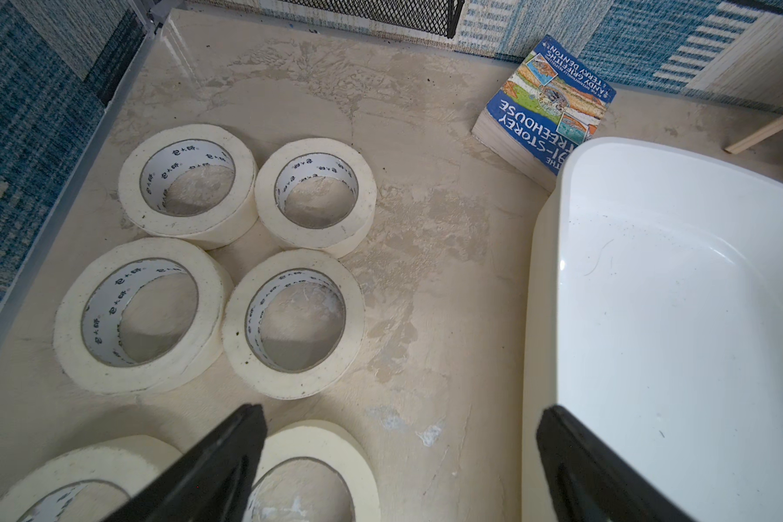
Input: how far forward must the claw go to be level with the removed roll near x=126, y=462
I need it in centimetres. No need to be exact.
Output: I'd say 5 centimetres.
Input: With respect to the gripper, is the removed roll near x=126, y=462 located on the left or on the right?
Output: From what I can see, left.
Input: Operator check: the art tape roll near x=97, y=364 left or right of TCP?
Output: Confirmed: left.
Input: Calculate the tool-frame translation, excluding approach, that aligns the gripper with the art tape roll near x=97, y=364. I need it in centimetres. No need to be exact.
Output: Move 23 centimetres to the left and 7 centimetres down.
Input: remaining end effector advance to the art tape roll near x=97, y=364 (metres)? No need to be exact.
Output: That'd be 0.09 metres.
